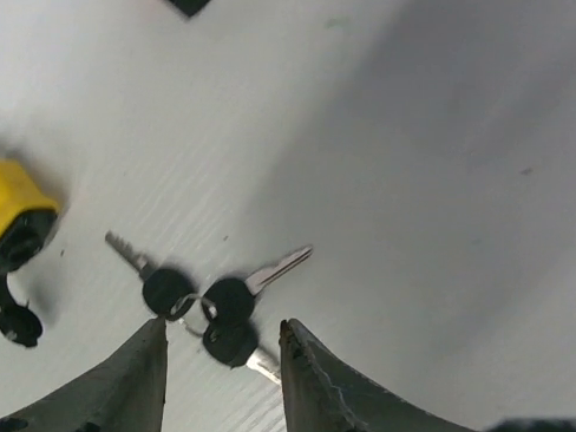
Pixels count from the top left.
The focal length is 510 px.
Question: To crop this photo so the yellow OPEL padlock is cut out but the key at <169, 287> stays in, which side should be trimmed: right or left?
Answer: Left

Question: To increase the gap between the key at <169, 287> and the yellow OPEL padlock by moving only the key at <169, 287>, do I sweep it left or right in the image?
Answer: Right

